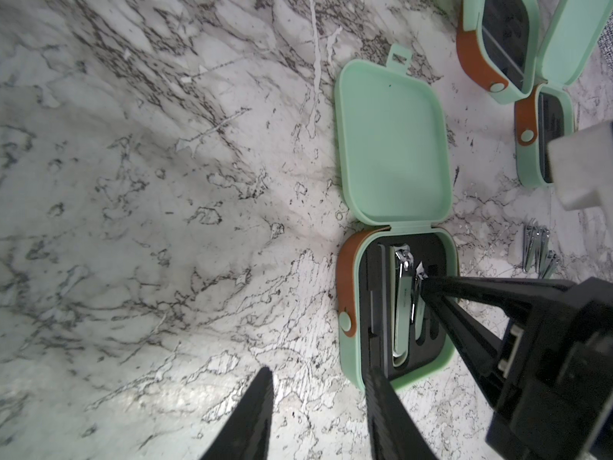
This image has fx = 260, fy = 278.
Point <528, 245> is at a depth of 297 millimeters.
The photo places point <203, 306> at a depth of 134 millimeters.
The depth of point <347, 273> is 160 millimeters.
